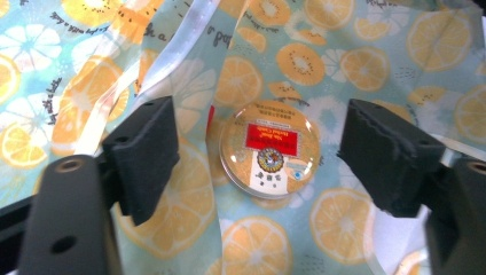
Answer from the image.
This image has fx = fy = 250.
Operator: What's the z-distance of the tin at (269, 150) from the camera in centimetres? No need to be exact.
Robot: 17 cm
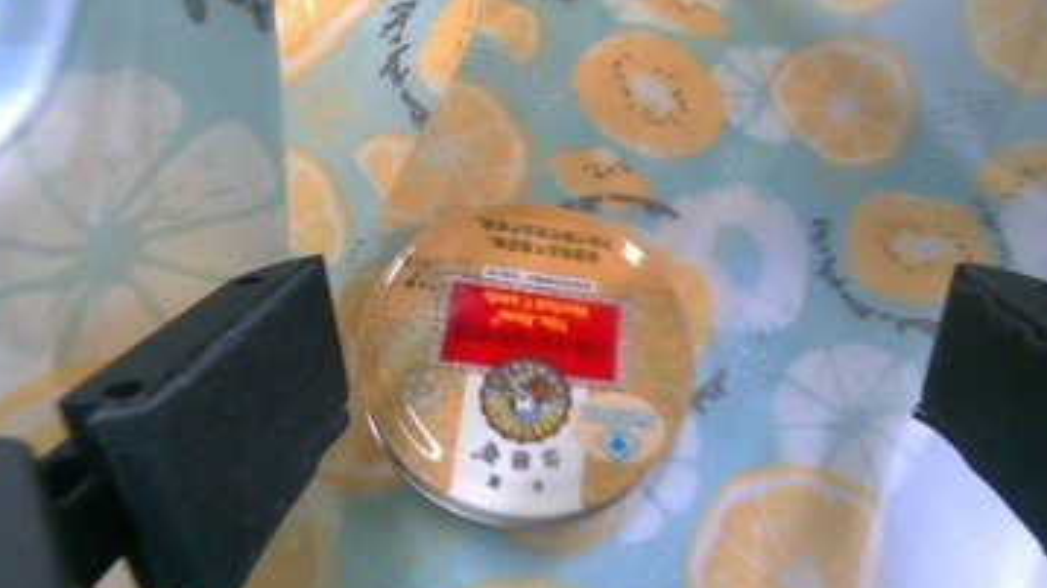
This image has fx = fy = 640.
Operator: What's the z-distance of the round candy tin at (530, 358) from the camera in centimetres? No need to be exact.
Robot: 13 cm
